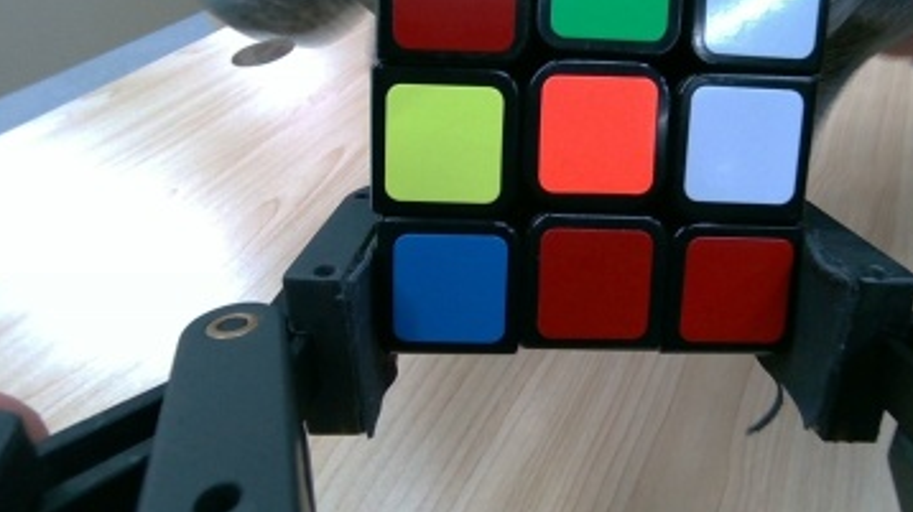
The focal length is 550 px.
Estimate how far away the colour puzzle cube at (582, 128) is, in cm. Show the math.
Actual size ≈ 6.4 cm
Edges: (373, 128), (809, 128)
Size in pixels = 809 - 373 = 436 px
Distance = focal length * actual size / size in pixels = 550 * 6.4 / 436 = 8.1 cm
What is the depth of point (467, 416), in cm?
18.2
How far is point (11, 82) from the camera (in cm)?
124.0
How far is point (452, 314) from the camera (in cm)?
8.4
